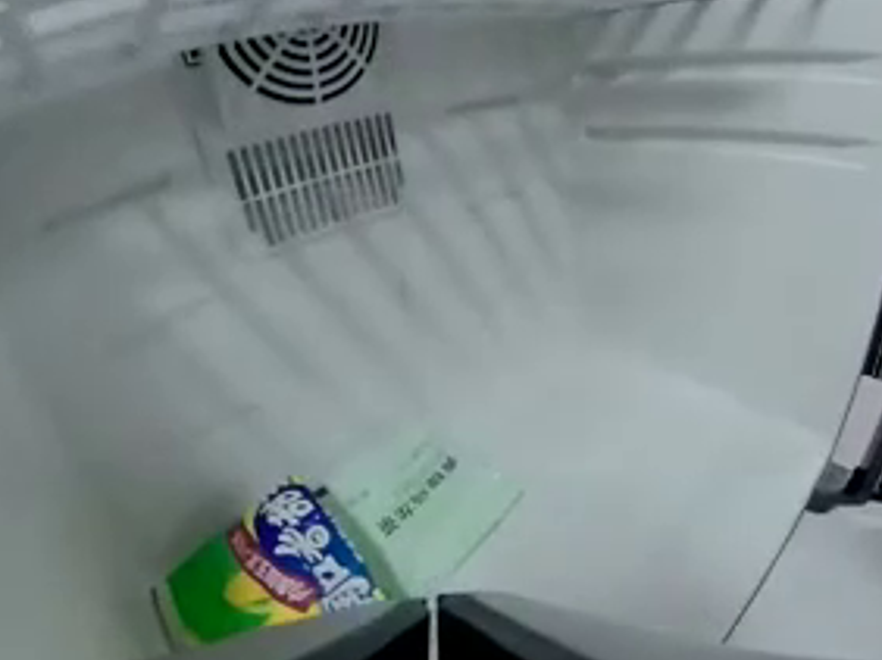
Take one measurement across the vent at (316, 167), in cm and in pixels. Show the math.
True size ≈ 4.3 cm
Opposite edges: (306, 128), (331, 225)
Size in the image = sqrt((331 - 306)^2 + (225 - 128)^2) = 100 px
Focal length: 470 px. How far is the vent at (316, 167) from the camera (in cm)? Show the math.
Depth = focal length * true size / size in the image = 470 * 4.3 / 100 = 20.2 cm
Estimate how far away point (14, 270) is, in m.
0.139
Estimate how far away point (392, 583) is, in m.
0.208
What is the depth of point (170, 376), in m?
0.189
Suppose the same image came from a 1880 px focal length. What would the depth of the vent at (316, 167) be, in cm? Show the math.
Depth = focal length * true size / size in the image = 1880 * 4.3 / 100 = 80.8 cm
